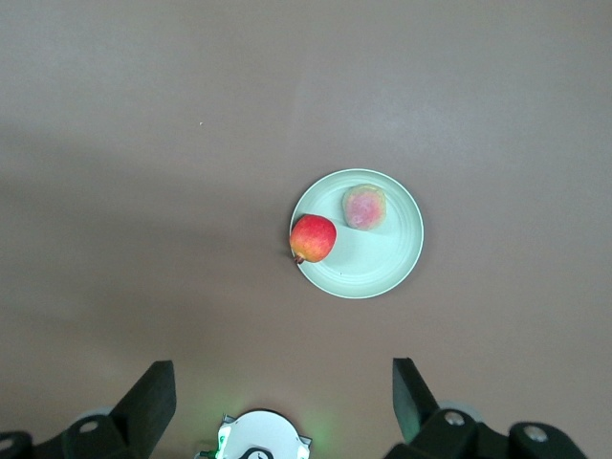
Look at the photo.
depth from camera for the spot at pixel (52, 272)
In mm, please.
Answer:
722 mm.
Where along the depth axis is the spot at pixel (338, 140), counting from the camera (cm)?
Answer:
62.2 cm.
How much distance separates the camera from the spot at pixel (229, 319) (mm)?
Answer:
707 mm.
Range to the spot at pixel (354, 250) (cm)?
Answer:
65.3 cm.
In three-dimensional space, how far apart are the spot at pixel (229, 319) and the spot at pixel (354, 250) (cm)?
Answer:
27.5 cm.
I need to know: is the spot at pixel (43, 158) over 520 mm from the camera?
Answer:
Yes.
